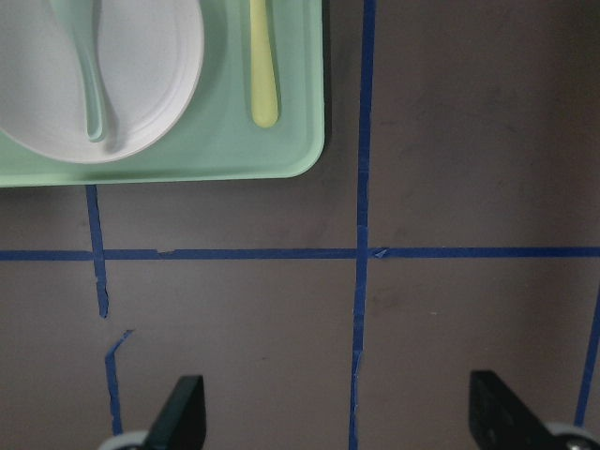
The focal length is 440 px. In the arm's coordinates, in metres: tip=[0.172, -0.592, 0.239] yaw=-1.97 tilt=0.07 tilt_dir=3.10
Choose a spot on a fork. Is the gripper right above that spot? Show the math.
Fork: pixel (264, 66)
Going straight down, the gripper lands at: (310, 244)
Offset right in the picture ≈ -0.036 m
Offset up in the picture ≈ 0.154 m
Picture right, in the arm's axes = (cos(yaw), sin(yaw)) = (cos(-1.97), sin(-1.97)) = (-0.389, -0.921)
Picture up, in the arm's axes = (-sin(yaw), cos(yaw)) = (0.921, -0.389)
Move = offset right × picture right + offset up × picture up = -0.036 × (-0.389, -0.921) + 0.154 × (0.921, -0.389) = (0.156, -0.027) m
Goal = tip + move = (0.172, -0.592) + (0.156, -0.027) = (0.328, -0.619) m
Distance to move = √(0.156² + (-0.027)²) = 0.158 m
Lined up (within 0.02 m)? 0.158 ≥ 0.02, so no
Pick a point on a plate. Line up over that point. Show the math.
Plate: pixel (151, 56)
Going straight down, the gripper lands at: (310, 244)
Offset right in the picture ≈ -0.128 m
Offset up in the picture ≈ 0.164 m
Picture right, in the arm's axes = (cos(yaw), sin(yaw)) = (cos(-1.97), sin(-1.97)) = (-0.389, -0.921)
Picture up, in the arm's axes = (-sin(yaw), cos(yaw)) = (0.921, -0.389)
Move = offset right × picture right + offset up × picture up = -0.128 × (-0.389, -0.921) + 0.164 × (0.921, -0.389) = (0.201, 0.054) m
Goal = tip + move = (0.172, -0.592) + (0.201, 0.054) = (0.373, -0.538) m
Distance to move = √(0.201² + 0.054²) = 0.208 m
Lined up before the move (within 0.02 m)? 0.208 ≥ 0.02, so no
